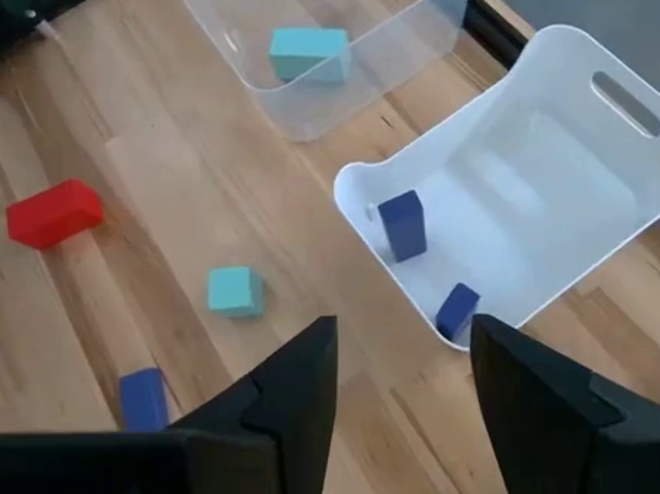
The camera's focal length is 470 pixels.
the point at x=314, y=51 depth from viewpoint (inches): 15
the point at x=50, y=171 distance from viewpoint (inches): 17
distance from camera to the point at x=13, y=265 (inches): 16
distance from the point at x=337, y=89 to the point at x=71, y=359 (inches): 11
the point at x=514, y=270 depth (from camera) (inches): 13
